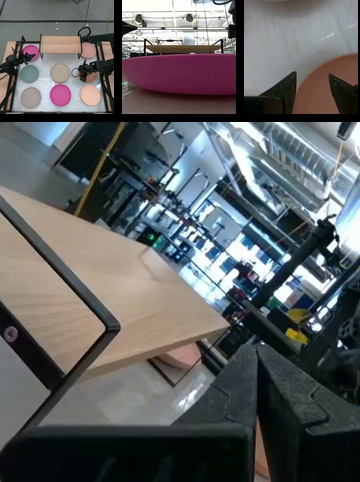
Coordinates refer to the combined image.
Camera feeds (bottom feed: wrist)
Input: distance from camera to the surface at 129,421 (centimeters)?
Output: 40.6 cm
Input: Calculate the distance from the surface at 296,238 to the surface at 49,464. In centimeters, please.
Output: 431.0 cm
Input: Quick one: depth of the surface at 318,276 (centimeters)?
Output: 124.2 cm
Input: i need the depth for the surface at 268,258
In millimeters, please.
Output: 4044 mm
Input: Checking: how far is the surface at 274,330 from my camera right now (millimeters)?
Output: 1053 mm
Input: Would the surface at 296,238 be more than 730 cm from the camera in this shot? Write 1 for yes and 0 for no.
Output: 0
